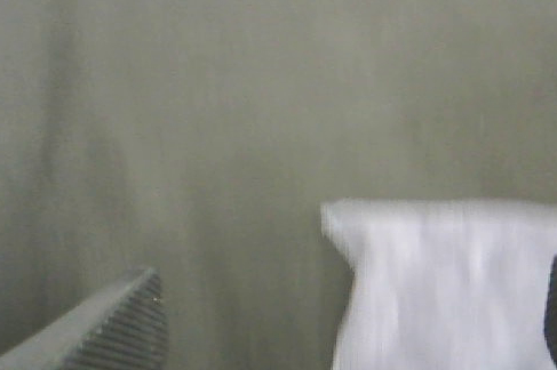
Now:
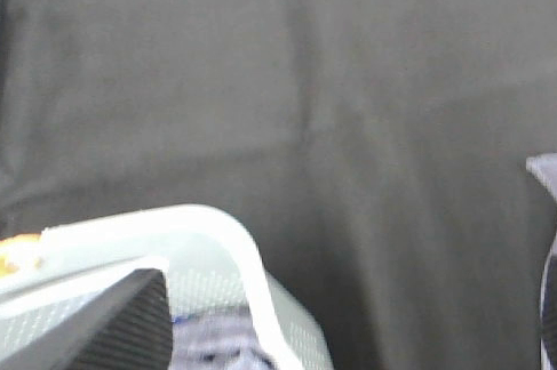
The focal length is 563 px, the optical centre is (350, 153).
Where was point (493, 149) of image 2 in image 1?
[284, 201]
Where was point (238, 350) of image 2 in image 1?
out of view
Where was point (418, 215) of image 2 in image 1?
[182, 279]
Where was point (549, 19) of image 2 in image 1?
[349, 76]
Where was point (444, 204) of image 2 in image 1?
[219, 265]
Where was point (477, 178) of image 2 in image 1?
[263, 234]
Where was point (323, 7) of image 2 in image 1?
[93, 41]
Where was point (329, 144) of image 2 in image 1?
[73, 191]
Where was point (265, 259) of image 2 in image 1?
out of view
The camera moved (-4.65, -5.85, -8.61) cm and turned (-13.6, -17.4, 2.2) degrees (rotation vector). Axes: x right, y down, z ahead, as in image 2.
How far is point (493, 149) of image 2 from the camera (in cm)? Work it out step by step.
Match in image 1: (284, 201)
Lens distortion: small
Without the rotation = (284, 201) rotated by (13.6, 17.4, -2.2) degrees = (457, 65)
Parallax in y = 65 - 149 = -84 px
Pixels from centre = 65 - 153 = -88 px
Depth = (focal length * move down - pixels from centre * move ahead) / parallax = (563 * (-5.85) - (-88) * (-8.61)) / (-84) = (-3293.55 - 757.68) / (-84) = -4051.23 / (-84) = 48.2 cm
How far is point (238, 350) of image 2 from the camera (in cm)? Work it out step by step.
Match in image 1: out of view, so can't triangulate
Estimated depth ~ 39.6 cm
